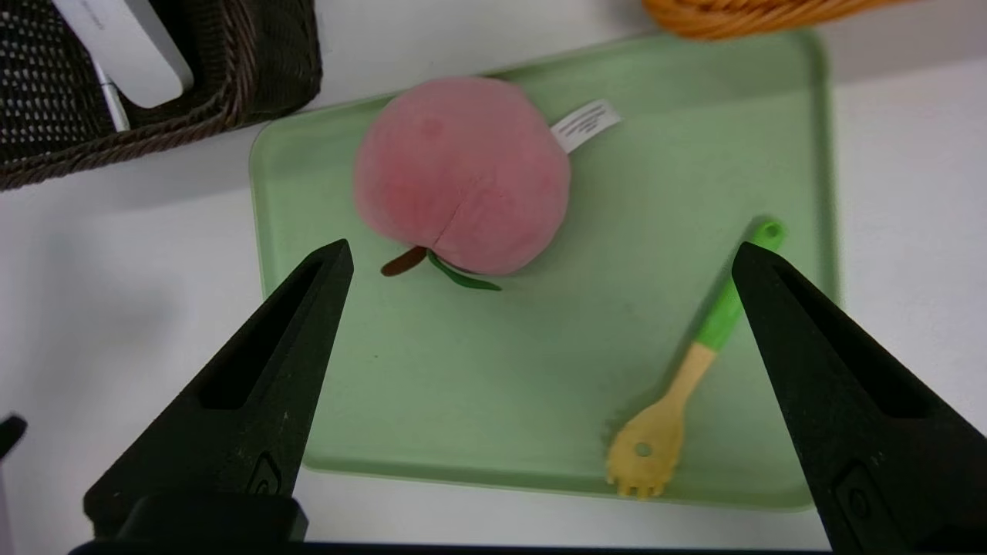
Prompt: Any idea how wide the pink plush peach is in centimetres? Answer in JSON.
Response: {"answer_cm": 11.3}

Prompt: Find the depth of the green handle. In centimetres, please. Answer in JSON.
Response: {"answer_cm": 27.3}

Prompt: Could you tell me how far apart the green handle at pixel (723, 317) and the pink plush peach at pixel (462, 174) really are in centimetres? Answer in JSON.
Response: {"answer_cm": 16.1}

